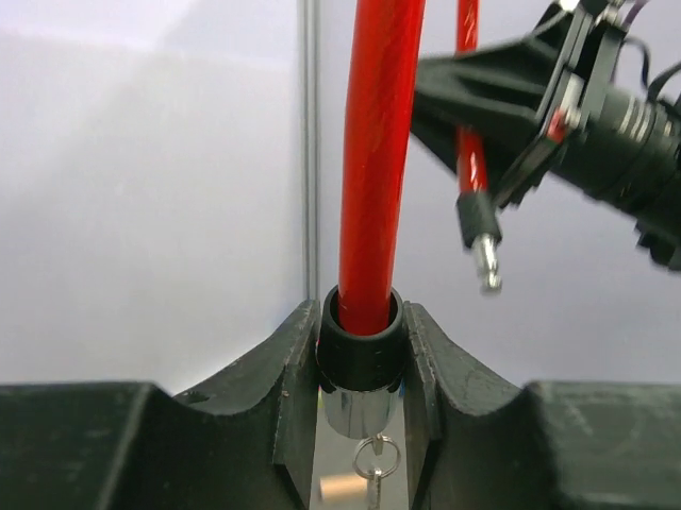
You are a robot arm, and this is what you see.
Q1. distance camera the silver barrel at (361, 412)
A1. Looks like 0.120 metres.

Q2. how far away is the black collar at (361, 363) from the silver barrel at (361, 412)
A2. I'd say 0.018 metres.

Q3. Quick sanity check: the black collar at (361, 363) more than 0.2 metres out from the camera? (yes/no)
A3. No

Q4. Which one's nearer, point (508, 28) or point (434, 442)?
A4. That's point (434, 442).

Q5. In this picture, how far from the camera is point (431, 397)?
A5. Close to 0.075 metres.

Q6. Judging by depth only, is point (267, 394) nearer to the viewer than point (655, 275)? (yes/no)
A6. Yes

